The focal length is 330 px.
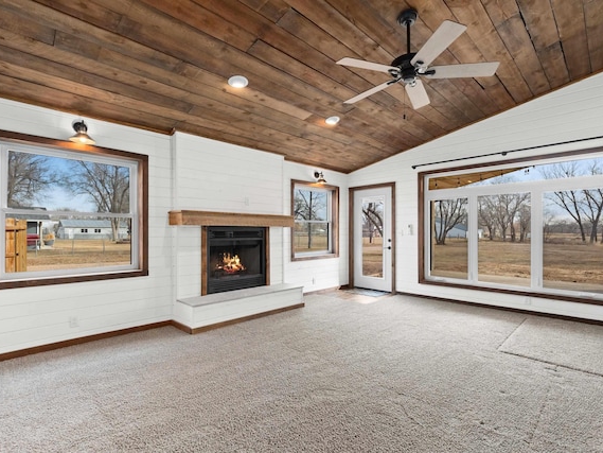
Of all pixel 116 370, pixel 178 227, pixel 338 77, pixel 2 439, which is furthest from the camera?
pixel 178 227

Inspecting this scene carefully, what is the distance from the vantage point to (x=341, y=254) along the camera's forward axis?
6.80 metres

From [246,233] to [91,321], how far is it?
7.23 feet

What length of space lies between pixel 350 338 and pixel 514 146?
3.64 m

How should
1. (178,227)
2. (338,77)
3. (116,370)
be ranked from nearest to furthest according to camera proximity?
(116,370)
(338,77)
(178,227)

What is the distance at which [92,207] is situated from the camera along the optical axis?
394cm

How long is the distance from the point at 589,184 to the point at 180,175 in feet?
17.4

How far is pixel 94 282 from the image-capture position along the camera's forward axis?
380 centimetres

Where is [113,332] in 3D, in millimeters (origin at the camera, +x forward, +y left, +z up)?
(3899, 2166, -1226)

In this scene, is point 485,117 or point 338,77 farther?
point 485,117

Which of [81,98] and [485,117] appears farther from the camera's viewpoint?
[485,117]

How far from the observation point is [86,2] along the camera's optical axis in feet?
7.53

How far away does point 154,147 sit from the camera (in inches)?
168

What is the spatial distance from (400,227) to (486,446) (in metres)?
4.43

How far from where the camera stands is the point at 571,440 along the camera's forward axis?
1.93m

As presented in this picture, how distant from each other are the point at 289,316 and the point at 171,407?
96.6 inches

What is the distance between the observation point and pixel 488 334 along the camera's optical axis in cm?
381

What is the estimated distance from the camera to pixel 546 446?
1888 mm

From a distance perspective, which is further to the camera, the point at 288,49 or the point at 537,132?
the point at 537,132

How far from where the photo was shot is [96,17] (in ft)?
7.97

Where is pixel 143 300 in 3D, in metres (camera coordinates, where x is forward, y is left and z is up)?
(4.16, 1.95, -0.92)

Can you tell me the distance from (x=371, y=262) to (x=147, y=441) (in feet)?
17.1

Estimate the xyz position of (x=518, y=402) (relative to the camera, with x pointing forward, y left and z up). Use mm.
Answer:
(2350, -1557, -1259)
